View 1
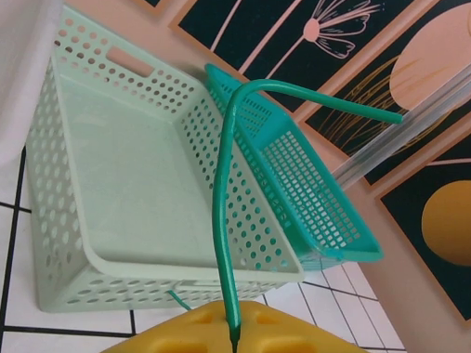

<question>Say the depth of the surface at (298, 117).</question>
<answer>approx. 0.783 meters</answer>
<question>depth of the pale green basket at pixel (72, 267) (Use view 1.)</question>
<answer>approx. 0.227 meters</answer>
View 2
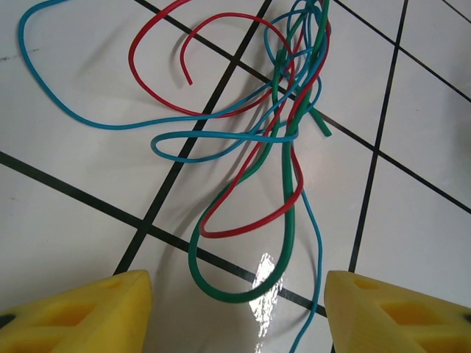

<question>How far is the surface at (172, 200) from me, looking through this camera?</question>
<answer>approx. 0.123 meters</answer>
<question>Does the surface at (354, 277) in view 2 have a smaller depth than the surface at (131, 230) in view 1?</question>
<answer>yep</answer>
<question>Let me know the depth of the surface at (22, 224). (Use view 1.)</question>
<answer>approx. 0.286 meters</answer>
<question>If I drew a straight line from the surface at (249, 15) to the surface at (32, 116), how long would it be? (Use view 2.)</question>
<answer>approx. 0.123 meters</answer>
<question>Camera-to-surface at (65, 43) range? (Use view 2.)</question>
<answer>approx. 0.126 meters</answer>
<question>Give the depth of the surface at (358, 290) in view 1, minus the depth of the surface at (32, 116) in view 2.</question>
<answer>0.591 meters</answer>
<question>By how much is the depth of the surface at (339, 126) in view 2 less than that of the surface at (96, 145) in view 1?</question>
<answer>0.242 meters</answer>
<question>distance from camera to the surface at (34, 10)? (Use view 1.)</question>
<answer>approx. 0.331 meters</answer>
